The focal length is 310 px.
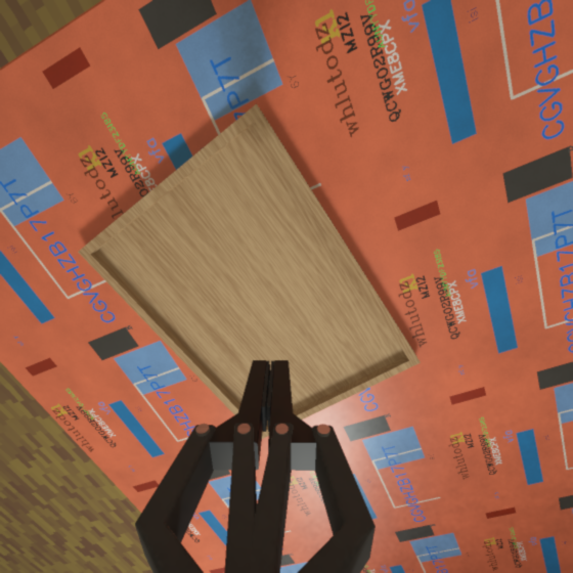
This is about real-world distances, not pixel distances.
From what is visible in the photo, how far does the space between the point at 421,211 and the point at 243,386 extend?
20.6cm

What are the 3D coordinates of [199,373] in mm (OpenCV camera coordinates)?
(-76, 76, 269)

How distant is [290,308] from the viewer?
249 mm

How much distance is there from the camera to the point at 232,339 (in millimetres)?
262

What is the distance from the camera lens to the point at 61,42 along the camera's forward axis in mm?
188

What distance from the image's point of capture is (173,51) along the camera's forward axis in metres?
0.188

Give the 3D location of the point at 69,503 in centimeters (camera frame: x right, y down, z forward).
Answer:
(-95.7, 95.7, 136.8)

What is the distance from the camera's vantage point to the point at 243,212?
0.220m

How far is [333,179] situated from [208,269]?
0.113m

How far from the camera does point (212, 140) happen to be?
0.197m

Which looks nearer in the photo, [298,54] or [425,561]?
[298,54]

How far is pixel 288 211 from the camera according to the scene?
0.718 ft

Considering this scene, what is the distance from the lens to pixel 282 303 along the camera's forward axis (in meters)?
0.247

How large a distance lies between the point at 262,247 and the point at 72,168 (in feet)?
0.468

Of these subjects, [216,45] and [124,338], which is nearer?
[216,45]

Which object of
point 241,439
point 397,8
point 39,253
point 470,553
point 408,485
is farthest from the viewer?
point 470,553

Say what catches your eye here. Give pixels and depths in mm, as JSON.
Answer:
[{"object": "tray", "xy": [251, 275], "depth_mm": 239}]

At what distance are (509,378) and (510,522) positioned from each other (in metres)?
0.203
